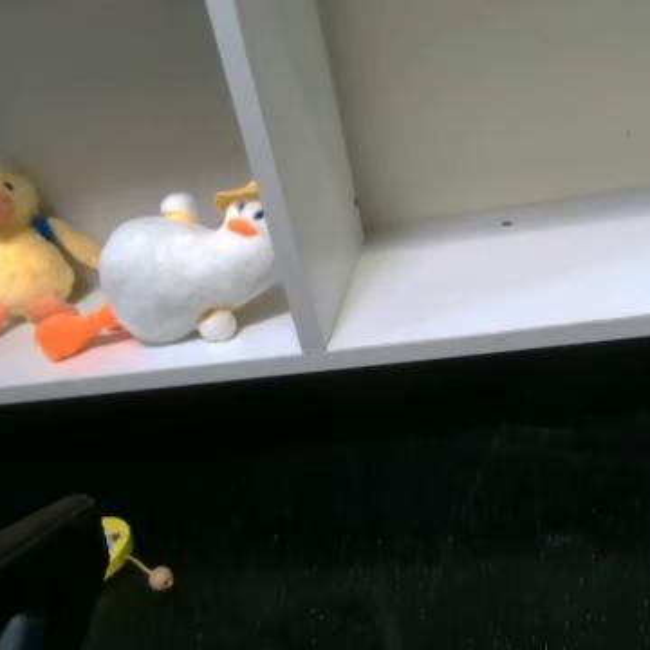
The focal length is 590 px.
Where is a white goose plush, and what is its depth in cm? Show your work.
Position in the image: (183, 271)
Opposite edges: (142, 216), (162, 341)
Apparent size = sqrt((162 - 142)^2 + (341 - 216)^2) = 127 px
Physical size ≈ 7.5 cm
Depth = focal length * physical size / apparent size = 590 * 7.5 / 127 = 34.8 cm
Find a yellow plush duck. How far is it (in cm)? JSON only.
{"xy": [22, 277], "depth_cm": 42.4}
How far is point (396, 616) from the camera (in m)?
0.273
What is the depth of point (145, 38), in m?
0.424
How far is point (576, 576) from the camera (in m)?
0.273
